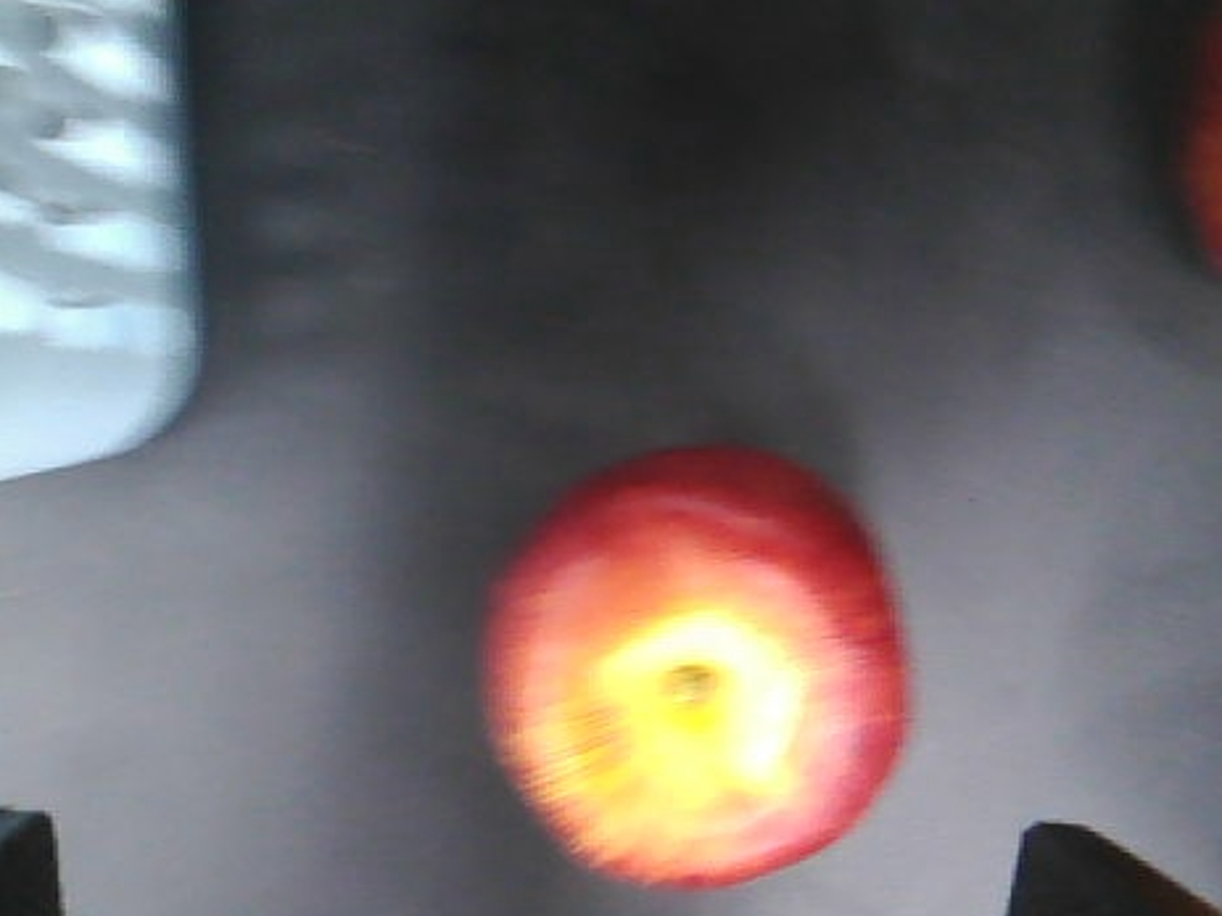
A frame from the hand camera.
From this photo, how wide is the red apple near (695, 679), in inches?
~2.9 inches
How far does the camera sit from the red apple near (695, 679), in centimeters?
~21.7 centimeters
